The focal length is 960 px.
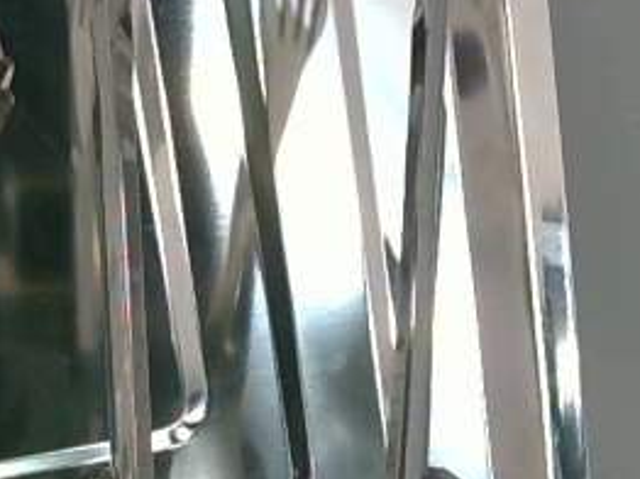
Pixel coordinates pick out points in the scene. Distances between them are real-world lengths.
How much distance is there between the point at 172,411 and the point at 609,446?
0.356ft

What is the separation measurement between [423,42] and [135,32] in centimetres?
6.2

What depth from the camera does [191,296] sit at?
204mm

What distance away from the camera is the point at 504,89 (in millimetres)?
220

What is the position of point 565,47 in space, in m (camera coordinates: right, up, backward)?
(0.055, 0.043, -0.227)

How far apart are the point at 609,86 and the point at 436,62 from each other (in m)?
0.044

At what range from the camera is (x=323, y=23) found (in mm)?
212

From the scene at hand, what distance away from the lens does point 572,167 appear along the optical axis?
0.229m

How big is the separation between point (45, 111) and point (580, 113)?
12.0 centimetres

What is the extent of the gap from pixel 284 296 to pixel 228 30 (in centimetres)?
5.7

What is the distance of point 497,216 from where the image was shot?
221 mm

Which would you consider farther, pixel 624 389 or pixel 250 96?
pixel 624 389

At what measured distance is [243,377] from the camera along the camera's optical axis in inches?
8.17

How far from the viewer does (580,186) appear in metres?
0.230

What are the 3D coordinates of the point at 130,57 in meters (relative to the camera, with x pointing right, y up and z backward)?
(-0.039, 0.037, -0.201)

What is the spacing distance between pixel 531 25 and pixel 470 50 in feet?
0.046

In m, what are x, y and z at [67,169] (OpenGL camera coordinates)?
(-0.052, 0.014, -0.197)

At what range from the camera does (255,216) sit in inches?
8.18

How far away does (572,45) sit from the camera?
8.98 inches
